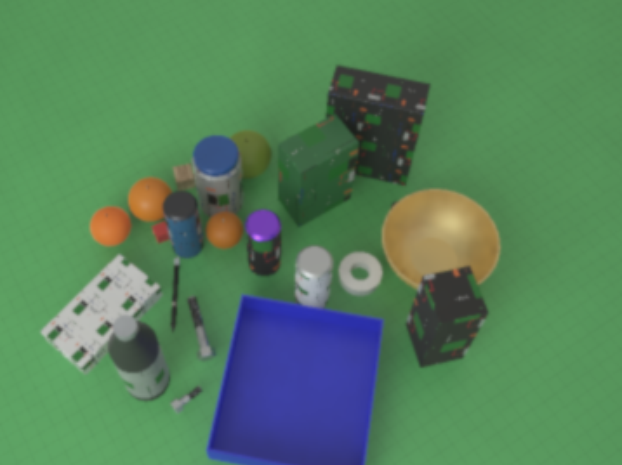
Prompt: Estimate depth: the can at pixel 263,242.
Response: Roughly 1.20 m.

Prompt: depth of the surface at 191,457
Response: Roughly 1.18 m.

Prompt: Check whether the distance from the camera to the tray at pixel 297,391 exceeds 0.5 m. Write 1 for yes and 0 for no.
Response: 1

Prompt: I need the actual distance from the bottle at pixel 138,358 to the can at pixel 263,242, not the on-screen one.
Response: Roughly 0.25 m.

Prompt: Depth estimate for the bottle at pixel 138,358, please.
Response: Roughly 1.07 m.

